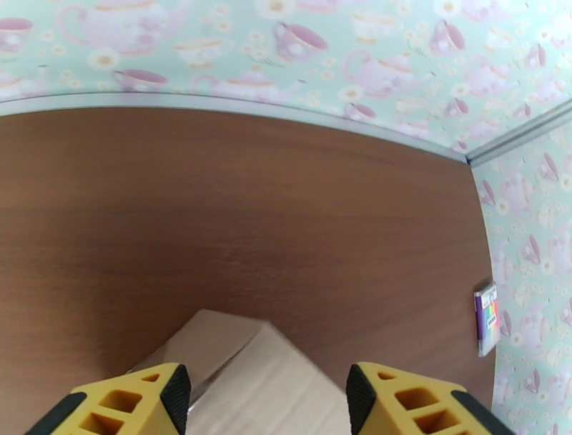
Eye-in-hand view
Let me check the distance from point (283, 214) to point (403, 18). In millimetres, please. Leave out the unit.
266
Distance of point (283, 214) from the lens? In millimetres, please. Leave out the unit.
333
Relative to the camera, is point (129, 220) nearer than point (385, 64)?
Yep.
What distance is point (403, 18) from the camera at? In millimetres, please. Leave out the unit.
242
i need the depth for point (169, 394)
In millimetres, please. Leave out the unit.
70
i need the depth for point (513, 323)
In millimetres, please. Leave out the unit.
501
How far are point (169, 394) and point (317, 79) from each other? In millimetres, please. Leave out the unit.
376
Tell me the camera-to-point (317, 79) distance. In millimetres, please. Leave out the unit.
351
